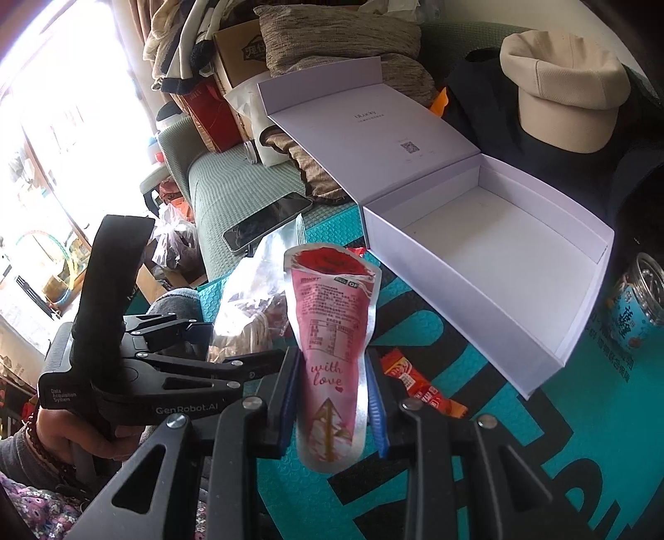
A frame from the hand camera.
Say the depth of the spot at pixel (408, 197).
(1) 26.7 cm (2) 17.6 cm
1
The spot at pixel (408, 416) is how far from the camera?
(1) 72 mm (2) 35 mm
1
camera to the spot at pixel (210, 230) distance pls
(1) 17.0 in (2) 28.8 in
1
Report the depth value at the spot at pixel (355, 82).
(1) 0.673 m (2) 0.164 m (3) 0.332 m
3
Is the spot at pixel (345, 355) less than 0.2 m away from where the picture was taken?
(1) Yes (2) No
1
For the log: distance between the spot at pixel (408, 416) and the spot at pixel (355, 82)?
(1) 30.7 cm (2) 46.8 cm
2
